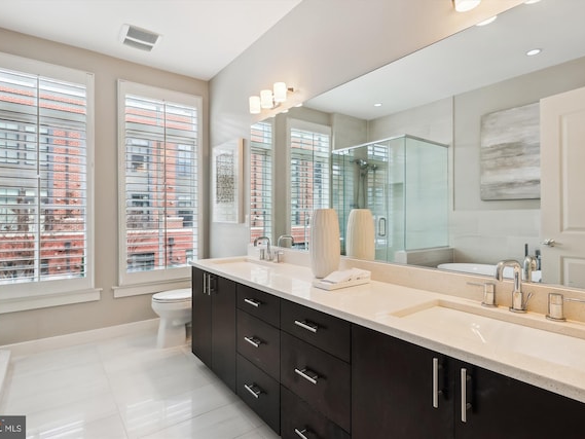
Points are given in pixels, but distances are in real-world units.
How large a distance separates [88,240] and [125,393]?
1499 millimetres

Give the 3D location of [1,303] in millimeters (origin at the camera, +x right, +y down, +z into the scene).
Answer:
(-2431, 704, 2626)

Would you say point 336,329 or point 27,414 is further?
point 27,414

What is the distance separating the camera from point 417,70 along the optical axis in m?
1.69

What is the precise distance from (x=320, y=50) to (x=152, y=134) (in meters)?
2.00

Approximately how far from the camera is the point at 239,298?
6.57 ft

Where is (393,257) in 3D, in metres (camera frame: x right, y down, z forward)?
(0.56, 0.21, 1.83)

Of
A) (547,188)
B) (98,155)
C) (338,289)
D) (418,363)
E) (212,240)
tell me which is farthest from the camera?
(212,240)

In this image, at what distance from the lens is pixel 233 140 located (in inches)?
125

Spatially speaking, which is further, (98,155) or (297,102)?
(98,155)

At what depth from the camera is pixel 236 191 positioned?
3.11 metres

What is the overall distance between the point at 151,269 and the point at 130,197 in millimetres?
772

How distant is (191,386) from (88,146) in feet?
7.70

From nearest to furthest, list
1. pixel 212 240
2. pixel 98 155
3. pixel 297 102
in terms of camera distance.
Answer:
pixel 297 102, pixel 98 155, pixel 212 240

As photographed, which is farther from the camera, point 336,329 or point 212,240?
point 212,240

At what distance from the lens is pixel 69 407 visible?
2.01 metres

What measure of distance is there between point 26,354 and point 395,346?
321 centimetres

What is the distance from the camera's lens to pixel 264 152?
2801 millimetres

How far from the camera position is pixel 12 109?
2.62 meters

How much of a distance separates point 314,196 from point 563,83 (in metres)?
1.41

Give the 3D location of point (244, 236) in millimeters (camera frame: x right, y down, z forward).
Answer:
(-469, 169, 3099)

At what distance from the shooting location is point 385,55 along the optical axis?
1.83 meters

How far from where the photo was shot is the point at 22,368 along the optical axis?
2.50 meters
